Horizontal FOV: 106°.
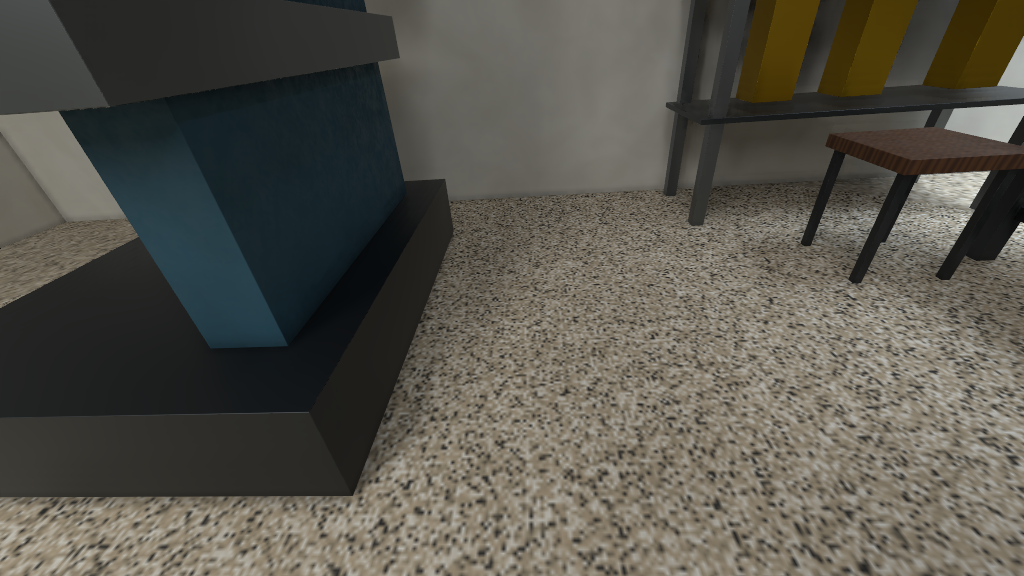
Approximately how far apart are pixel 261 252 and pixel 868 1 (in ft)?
8.197

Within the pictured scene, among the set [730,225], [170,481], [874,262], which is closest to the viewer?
[170,481]

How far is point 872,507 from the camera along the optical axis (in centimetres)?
82.8

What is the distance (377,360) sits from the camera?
3.597ft

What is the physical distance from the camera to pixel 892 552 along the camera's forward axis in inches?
29.82

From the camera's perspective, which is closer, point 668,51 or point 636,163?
point 668,51

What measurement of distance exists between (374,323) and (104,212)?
10.045 ft

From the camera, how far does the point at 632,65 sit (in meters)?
2.153

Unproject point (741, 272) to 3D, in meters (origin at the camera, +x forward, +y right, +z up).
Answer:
(1.631, 0.960, 0.065)

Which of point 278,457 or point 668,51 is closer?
point 278,457

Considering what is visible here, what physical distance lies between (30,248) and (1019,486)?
4427 millimetres

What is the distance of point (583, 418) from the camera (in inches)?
42.11

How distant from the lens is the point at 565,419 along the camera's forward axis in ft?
3.513

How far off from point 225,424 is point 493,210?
1.849 meters

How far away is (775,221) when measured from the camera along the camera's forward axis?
2.014 m

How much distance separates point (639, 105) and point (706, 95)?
1.223 feet

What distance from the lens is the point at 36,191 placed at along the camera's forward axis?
2637 mm

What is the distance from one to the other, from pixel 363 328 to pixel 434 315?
1.686 ft

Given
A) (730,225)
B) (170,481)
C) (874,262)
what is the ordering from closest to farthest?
1. (170,481)
2. (874,262)
3. (730,225)

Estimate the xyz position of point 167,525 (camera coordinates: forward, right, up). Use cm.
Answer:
(90.0, -79.6, -54.9)

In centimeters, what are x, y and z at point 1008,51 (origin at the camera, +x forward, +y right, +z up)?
(171.2, 218.2, 103.9)

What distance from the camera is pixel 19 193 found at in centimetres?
255.0
